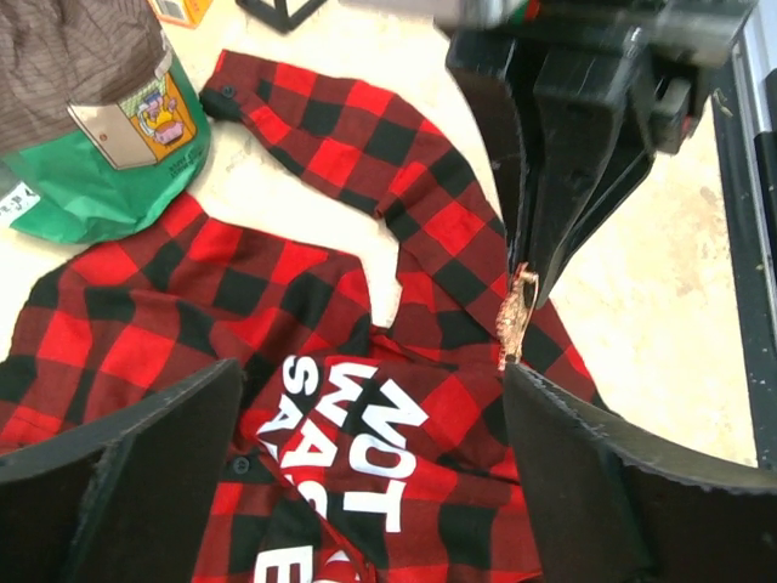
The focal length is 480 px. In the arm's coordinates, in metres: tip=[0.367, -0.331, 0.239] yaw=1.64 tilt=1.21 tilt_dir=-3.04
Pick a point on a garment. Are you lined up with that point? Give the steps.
Garment: at (370, 467)
Spot straight below the gripper: (395, 424)
Offset right in the picture ≈ -0.012 m
Offset up in the picture ≈ -0.026 m
Picture right, in the arm's axes = (cos(yaw), sin(yaw)) = (cos(1.64), sin(1.64)) = (-0.069, 0.998)
Picture up, in the arm's axes = (-sin(yaw), cos(yaw)) = (-0.998, -0.069)
Move = offset right · picture right + offset up · picture up = -0.012 · (-0.069, 0.998) + (-0.026) · (-0.998, -0.069) = (0.027, -0.010) m
New position = tip + move = (0.367, -0.331) + (0.027, -0.010) = (0.394, -0.341) m
Distance to move = √(0.027² + (-0.010)²) = 0.029 m
Lined up (within 0.02 m)? 0.029 ≥ 0.02, so no
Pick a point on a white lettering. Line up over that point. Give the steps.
White lettering: at (366, 442)
Spot straight below the gripper: (395, 424)
Offset right in the picture ≈ -0.015 m
Offset up in the picture ≈ -0.013 m
Picture right, in the arm's axes = (cos(yaw), sin(yaw)) = (cos(1.64), sin(1.64)) = (-0.069, 0.998)
Picture up, in the arm's axes = (-sin(yaw), cos(yaw)) = (-0.998, -0.069)
Move = offset right · picture right + offset up · picture up = -0.015 · (-0.069, 0.998) + (-0.013) · (-0.998, -0.069) = (0.014, -0.014) m
New position = tip + move = (0.367, -0.331) + (0.014, -0.014) = (0.381, -0.345) m
Distance to move = √(0.014² + (-0.014)²) = 0.01980 m
Lined up already (within 0.02 m)? 0.01980 < 0.02, so yes
